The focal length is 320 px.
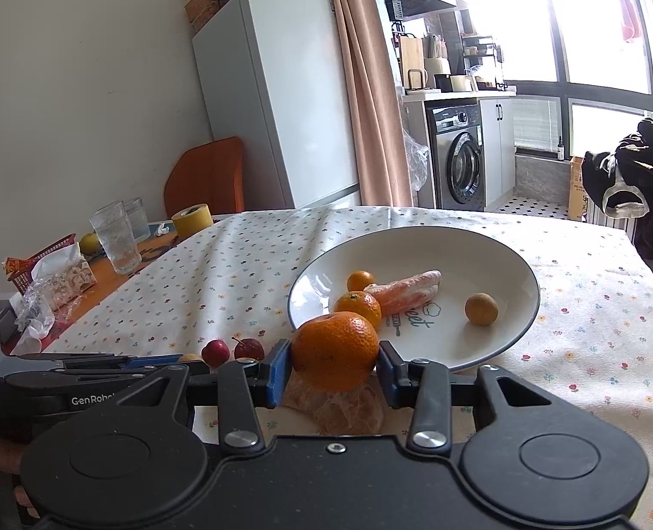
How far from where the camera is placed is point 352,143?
119.7 cm

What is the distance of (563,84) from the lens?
5.446 feet

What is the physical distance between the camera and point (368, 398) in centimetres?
18.5

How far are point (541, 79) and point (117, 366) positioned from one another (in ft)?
9.648

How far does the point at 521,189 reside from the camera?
2.312 m

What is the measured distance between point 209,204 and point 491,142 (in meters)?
1.867

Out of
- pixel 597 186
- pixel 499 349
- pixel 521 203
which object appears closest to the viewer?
pixel 499 349

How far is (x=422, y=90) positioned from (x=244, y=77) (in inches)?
35.95

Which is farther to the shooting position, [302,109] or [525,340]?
[302,109]

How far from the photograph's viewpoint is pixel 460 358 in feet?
0.684

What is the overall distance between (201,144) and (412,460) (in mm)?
1527

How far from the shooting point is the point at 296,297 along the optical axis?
26.8cm

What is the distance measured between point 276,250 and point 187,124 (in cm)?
115.9

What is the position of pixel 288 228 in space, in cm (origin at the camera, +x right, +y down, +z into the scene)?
(-6.3, -5.9, 52.3)

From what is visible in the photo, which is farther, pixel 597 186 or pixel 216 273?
pixel 597 186

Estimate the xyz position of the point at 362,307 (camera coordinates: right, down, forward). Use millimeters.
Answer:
(27, 32, 239)

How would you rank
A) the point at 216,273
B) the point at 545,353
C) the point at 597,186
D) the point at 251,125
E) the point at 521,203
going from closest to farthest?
the point at 545,353 < the point at 216,273 < the point at 597,186 < the point at 251,125 < the point at 521,203

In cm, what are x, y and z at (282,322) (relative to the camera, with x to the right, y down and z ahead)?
(-4.1, 5.4, 29.7)

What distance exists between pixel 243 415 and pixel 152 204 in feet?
4.719

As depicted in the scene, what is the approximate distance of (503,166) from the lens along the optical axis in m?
2.092

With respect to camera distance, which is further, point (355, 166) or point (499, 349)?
point (355, 166)

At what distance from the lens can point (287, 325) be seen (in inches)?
11.47

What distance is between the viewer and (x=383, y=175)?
1.242 meters
